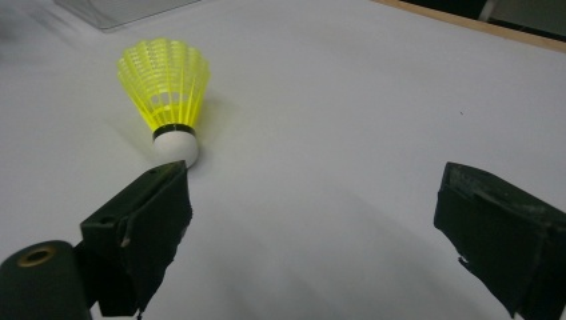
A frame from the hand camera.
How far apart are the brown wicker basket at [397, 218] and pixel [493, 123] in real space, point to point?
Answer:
I can't tell, because I don't see any brown wicker basket.
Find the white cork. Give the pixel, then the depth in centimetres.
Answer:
[178, 146], 17.9 cm
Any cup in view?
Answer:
No
